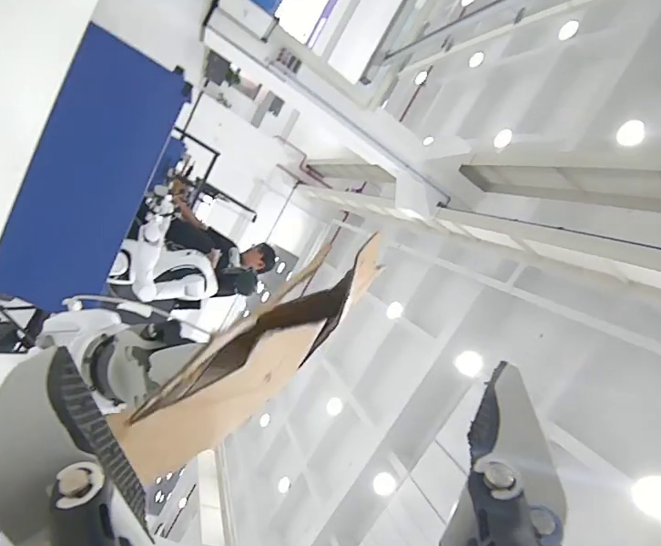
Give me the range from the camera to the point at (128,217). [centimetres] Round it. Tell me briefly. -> The point at (128,217) lies at roughly 105 centimetres from the camera.
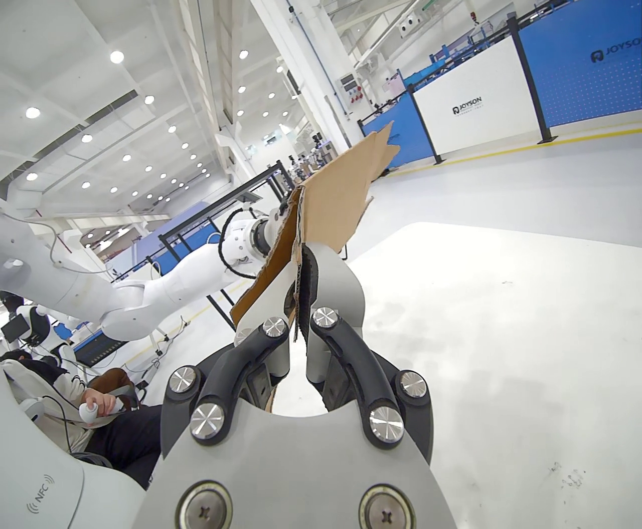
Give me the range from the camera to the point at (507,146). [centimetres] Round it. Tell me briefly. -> The point at (507,146) lies at roughly 257 centimetres from the camera.
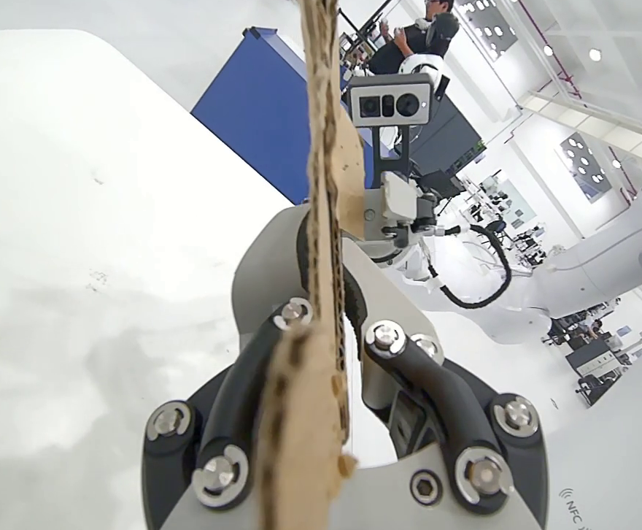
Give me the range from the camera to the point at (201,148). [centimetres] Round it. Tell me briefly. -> The point at (201,148) lies at roughly 59 centimetres from the camera.
